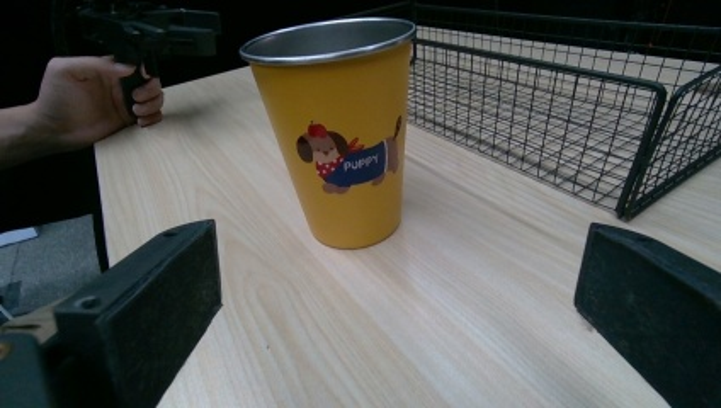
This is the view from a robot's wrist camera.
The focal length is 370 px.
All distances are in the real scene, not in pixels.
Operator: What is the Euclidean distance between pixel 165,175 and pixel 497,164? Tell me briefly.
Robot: The 3D distance between pixel 165,175 and pixel 497,164 comes to 27.7 cm.
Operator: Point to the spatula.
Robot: I can't tell, because I don't see any spatula.
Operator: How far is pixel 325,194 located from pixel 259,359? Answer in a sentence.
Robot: The real-world distance between pixel 325,194 and pixel 259,359 is approximately 8.4 cm.
